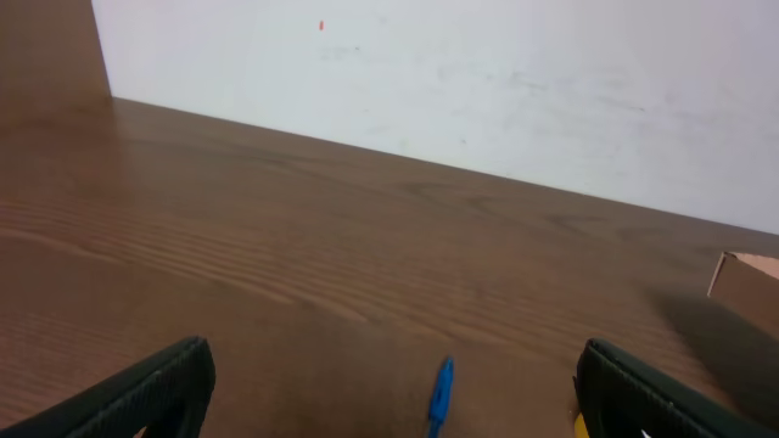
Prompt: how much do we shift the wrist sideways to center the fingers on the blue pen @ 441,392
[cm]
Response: It comes to 3.5 cm to the right.

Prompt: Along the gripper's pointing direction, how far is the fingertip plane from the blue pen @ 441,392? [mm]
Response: That'd be 122 mm.

